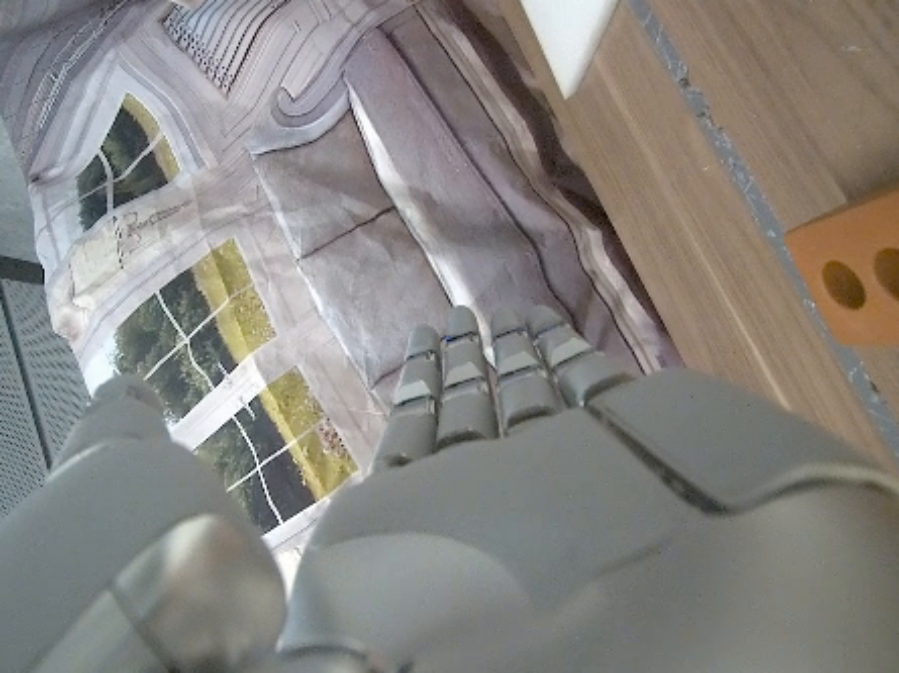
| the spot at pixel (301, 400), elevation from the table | 0.432 meters |
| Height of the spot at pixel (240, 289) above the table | 0.452 meters |
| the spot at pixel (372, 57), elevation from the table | 0.173 meters |
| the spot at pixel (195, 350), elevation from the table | 0.546 meters |
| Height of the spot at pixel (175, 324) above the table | 0.561 meters |
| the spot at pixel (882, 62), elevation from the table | 0.000 meters |
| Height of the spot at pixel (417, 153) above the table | 0.172 meters |
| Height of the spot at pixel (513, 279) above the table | 0.130 meters |
